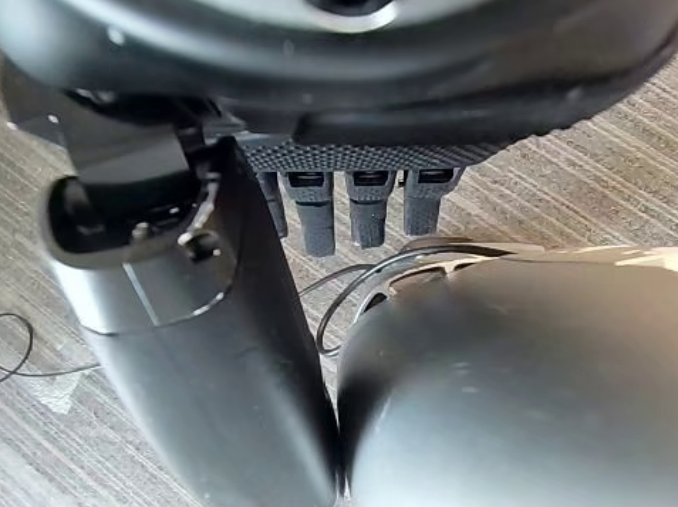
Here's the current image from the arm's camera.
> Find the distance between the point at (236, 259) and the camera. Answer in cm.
5.8 cm.
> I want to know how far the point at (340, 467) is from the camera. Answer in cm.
8.1 cm.
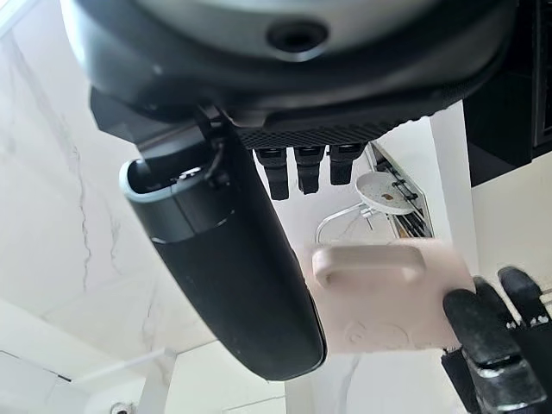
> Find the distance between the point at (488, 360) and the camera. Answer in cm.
12.3 cm.
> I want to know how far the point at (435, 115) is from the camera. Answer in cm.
31.3 cm.
